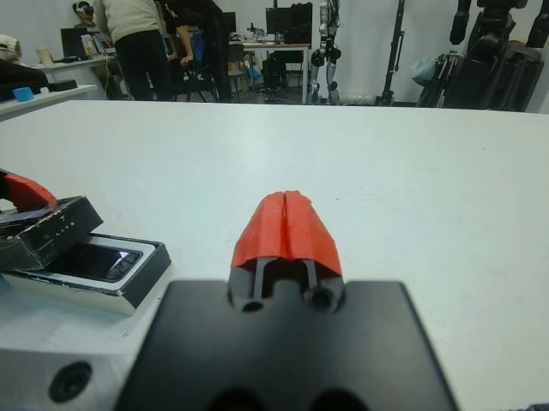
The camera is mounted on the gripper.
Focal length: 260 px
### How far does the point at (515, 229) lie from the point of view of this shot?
22.6 cm.

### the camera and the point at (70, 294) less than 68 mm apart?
No.

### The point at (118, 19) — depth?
144.4 cm.

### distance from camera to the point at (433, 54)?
184.0 cm.

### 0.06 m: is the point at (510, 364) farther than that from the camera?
Yes.

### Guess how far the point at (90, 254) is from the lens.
18.1 cm.

